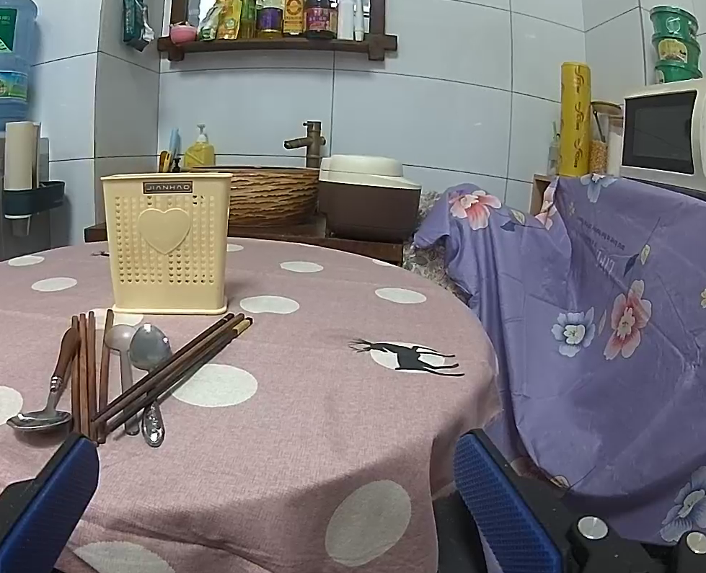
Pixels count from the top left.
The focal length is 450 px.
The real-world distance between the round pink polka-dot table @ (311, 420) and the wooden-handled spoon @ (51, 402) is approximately 194 millimeters.
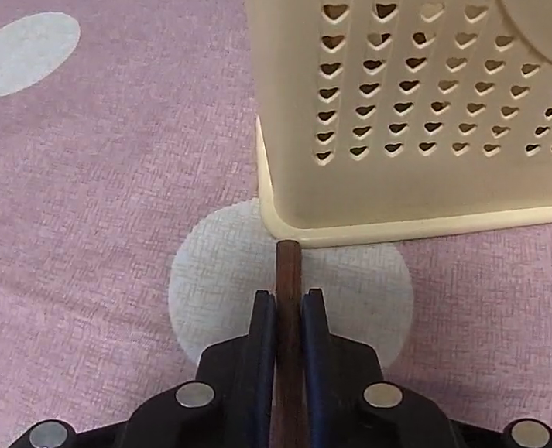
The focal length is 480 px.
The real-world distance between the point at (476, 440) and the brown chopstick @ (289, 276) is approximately 74 millimeters.
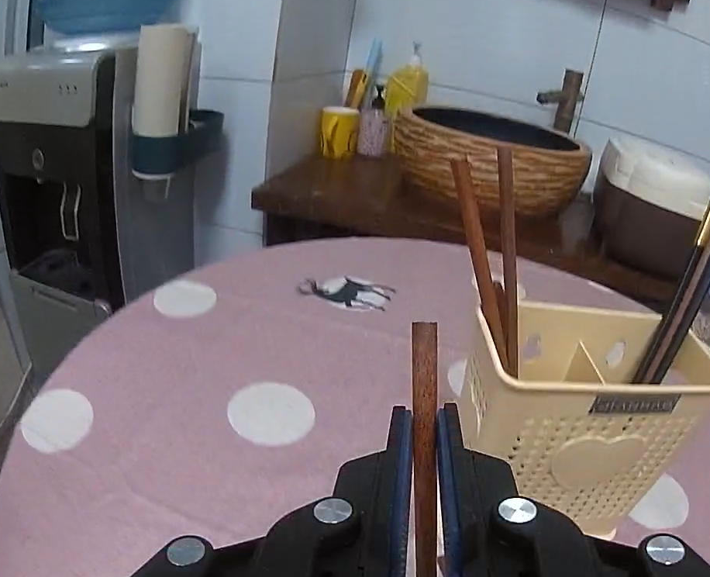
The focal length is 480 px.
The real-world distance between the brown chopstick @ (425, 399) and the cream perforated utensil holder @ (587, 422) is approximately 121 millimeters.
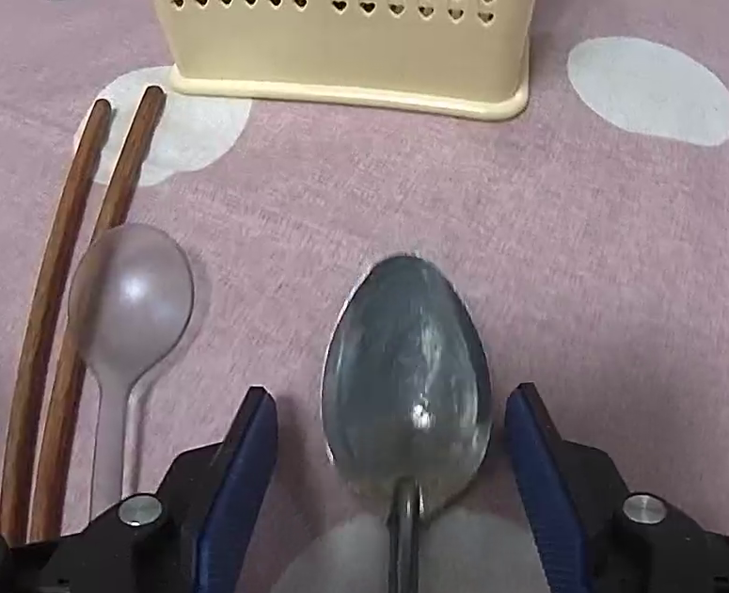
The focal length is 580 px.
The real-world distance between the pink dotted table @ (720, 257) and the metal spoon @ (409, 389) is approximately 105 millimeters.
